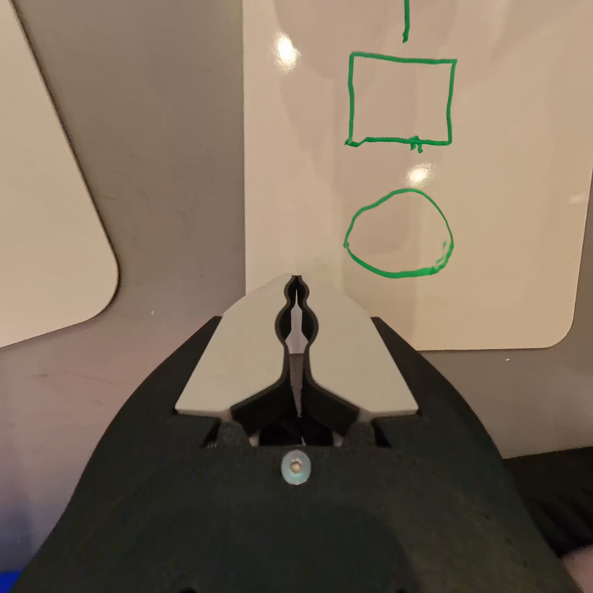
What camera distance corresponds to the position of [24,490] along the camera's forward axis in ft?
0.51

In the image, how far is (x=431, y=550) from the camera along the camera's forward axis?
0.04m

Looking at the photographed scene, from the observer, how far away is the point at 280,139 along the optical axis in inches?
5.82

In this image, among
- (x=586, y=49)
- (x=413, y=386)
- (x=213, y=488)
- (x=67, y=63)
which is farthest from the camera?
(x=586, y=49)

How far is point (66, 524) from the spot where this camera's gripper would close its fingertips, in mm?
119

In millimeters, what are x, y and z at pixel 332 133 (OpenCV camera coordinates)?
(22, -98, 150)

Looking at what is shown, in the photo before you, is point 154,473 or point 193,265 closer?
point 154,473

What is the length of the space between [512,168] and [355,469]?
20.8 centimetres

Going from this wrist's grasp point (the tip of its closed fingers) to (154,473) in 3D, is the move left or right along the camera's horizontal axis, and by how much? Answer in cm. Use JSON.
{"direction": "left", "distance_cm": 3.0}

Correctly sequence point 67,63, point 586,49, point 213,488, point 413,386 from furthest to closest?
point 586,49
point 67,63
point 413,386
point 213,488

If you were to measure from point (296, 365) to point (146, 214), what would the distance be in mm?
130

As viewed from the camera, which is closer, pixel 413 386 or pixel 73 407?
pixel 413 386

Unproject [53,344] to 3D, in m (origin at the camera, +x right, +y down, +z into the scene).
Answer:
(-0.144, 0.029, 0.148)

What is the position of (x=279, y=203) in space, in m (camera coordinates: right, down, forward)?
(-0.010, -0.057, 0.152)

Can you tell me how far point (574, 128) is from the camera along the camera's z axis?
16.3 centimetres

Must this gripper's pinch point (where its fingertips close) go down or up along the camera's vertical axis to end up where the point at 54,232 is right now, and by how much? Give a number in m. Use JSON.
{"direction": "up", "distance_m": 0.025}

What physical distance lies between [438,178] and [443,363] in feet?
0.40

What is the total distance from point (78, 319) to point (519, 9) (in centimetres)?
32.3

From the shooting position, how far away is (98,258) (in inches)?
5.64

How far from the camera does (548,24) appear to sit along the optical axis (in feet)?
0.51

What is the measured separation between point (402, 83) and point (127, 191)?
0.576 feet

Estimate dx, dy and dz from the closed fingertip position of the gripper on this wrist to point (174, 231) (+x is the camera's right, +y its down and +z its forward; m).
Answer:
(-0.073, -0.028, 0.005)

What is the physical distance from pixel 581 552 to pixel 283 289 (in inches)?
10.70

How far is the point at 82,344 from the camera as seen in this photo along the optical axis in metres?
0.15

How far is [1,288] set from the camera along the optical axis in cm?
13.9

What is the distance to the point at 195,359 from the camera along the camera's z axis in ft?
0.25
